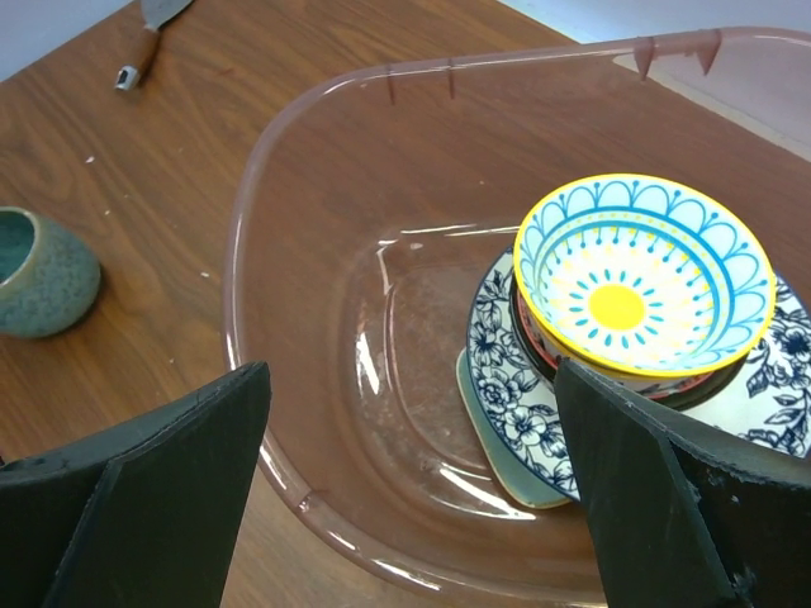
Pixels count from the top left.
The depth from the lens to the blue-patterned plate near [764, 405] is 11.8 inches.
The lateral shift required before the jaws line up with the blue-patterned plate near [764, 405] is 8.4 inches right.
